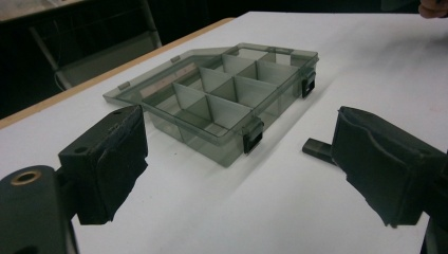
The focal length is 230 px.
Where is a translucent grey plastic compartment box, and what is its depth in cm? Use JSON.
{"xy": [215, 95], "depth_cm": 24.9}
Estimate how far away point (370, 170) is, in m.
0.075
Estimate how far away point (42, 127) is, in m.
0.342
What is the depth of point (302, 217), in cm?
17.2
